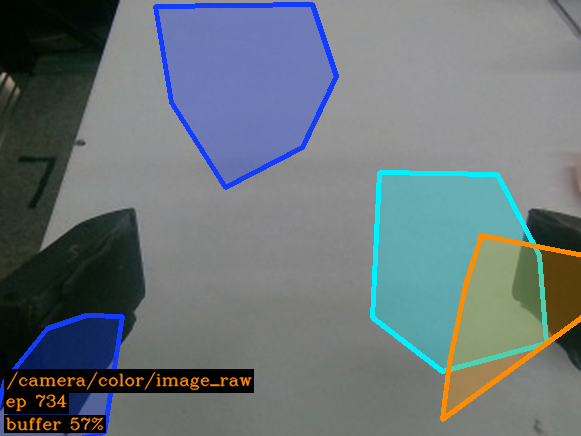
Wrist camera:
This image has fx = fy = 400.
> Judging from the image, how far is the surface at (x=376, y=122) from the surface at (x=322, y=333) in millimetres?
98 millimetres.
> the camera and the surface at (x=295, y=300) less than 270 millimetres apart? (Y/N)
Y.
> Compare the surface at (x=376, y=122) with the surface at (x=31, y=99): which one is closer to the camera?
The surface at (x=376, y=122).
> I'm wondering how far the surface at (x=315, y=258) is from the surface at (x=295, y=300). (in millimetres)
17 millimetres.
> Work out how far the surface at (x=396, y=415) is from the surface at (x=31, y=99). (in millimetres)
1448 millimetres.
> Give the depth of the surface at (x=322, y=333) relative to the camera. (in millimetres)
124 millimetres.
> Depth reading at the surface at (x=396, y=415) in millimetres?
112 millimetres.
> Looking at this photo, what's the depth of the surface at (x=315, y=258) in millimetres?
139 millimetres.
